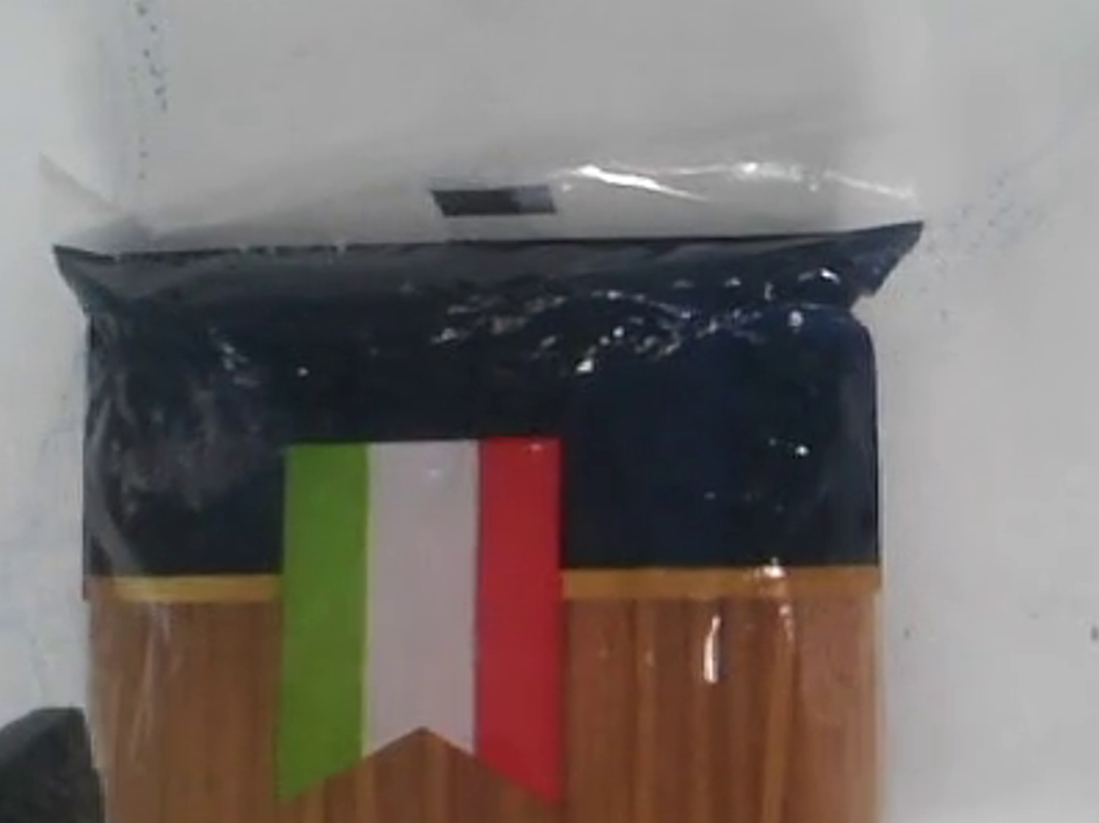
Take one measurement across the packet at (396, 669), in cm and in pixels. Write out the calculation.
Actual size ≈ 8.6 cm
Opposite edges: (92, 669), (876, 669)
Apparent size = 876 − 92 = 784 px
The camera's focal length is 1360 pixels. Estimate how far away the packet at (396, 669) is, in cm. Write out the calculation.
Depth = focal length × actual size ÷ apparent size = 1360 × 8.6 ÷ 784 = 14.9 cm
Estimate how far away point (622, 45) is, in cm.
16.8
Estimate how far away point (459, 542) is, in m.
0.14
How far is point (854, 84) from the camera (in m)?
0.16
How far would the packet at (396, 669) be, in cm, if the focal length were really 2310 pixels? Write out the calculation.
Depth = focal length × actual size ÷ apparent size = 2310 × 8.6 ÷ 784 = 25.3 cm
